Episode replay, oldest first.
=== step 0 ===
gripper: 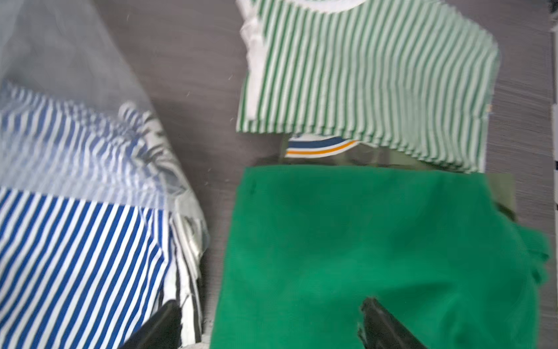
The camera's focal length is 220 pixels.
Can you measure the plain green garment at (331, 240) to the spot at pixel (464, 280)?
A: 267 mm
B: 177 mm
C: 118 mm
C: 118 mm
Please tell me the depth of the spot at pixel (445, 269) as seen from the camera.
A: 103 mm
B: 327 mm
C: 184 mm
C: 184 mm
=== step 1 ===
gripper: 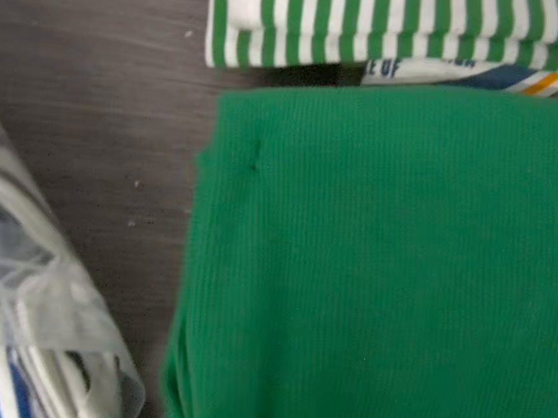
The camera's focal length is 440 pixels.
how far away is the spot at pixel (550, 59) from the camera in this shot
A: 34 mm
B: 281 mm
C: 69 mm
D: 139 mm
D: 139 mm
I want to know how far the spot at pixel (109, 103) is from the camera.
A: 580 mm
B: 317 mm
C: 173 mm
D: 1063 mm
C: 173 mm
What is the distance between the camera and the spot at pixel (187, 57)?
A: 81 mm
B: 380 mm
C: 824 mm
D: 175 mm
D: 175 mm
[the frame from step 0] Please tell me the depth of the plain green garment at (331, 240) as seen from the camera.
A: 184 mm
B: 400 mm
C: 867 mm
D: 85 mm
A: 184 mm
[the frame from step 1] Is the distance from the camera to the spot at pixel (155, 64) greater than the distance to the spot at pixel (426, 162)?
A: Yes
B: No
A: Yes
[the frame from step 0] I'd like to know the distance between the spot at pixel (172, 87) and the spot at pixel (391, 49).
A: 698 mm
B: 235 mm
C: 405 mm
B: 235 mm
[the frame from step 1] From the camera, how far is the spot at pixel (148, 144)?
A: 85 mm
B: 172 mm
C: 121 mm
B: 172 mm
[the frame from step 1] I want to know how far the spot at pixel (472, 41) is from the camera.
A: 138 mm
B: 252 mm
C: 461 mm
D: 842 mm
A: 138 mm
